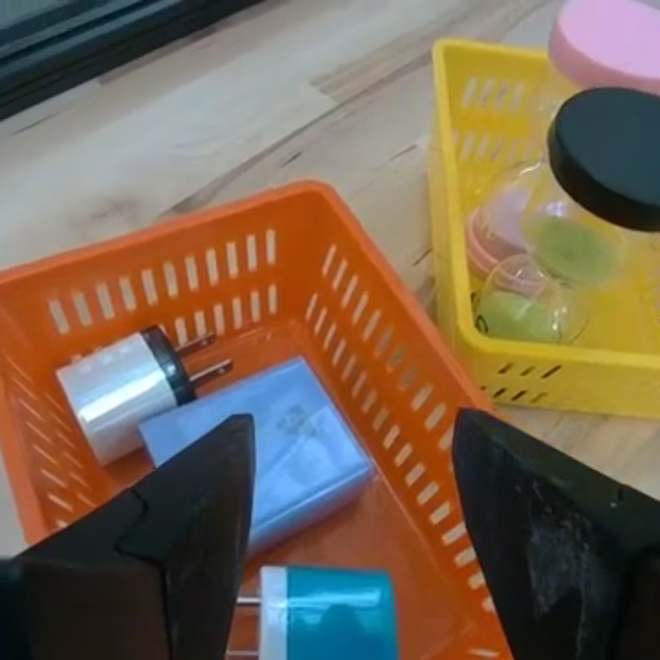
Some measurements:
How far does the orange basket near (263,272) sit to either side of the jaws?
2.5 cm left
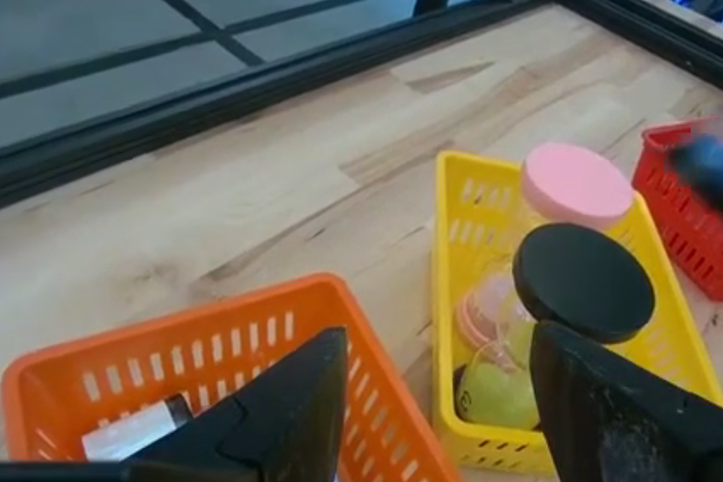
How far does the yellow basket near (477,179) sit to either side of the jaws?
3.2 cm right
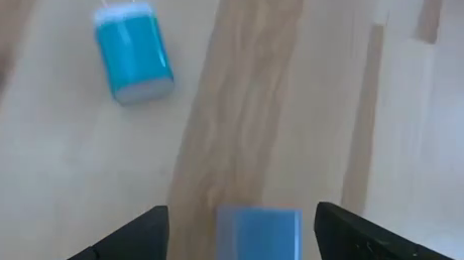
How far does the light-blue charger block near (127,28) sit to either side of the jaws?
4.7 cm left
